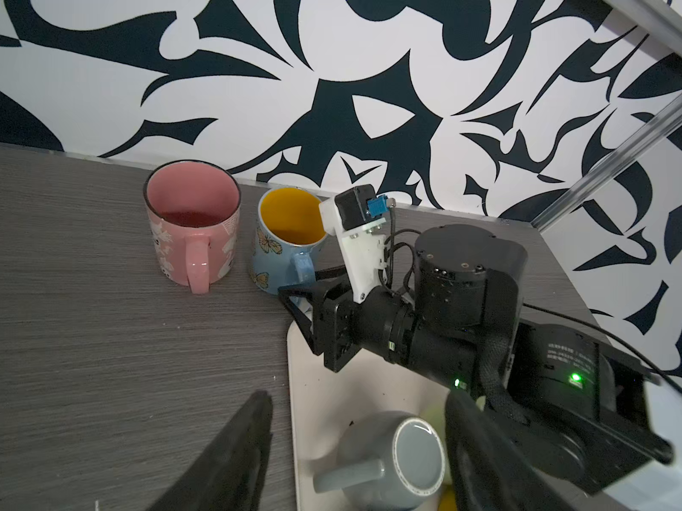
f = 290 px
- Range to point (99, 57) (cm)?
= 34.1
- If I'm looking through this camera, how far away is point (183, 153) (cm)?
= 45.1
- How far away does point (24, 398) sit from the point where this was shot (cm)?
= 26.0
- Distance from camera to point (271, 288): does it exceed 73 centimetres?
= No.
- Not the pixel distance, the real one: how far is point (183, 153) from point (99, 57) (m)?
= 0.135
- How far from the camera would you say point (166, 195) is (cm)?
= 30.9
